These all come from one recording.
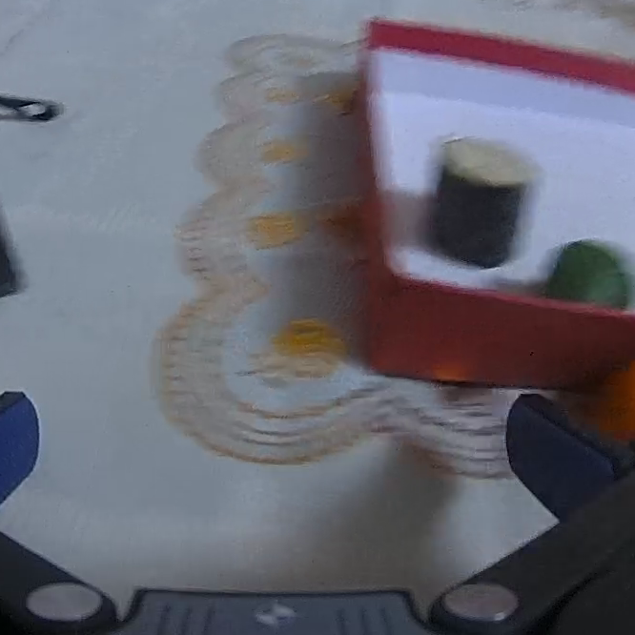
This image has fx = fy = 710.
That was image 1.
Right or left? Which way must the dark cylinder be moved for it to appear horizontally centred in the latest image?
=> left
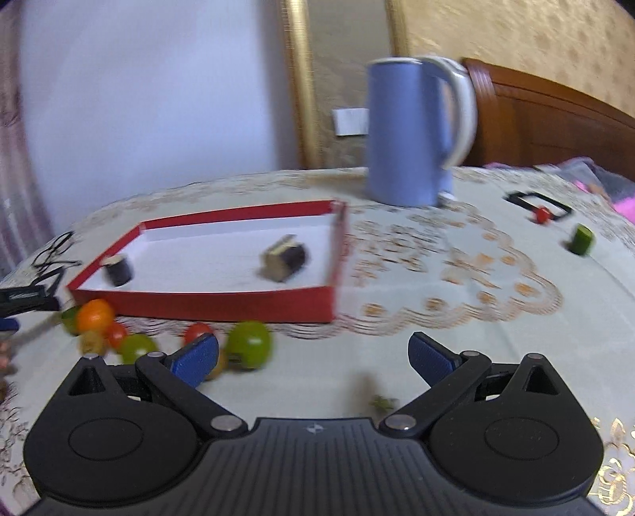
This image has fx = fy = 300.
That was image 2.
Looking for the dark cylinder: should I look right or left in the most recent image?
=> left
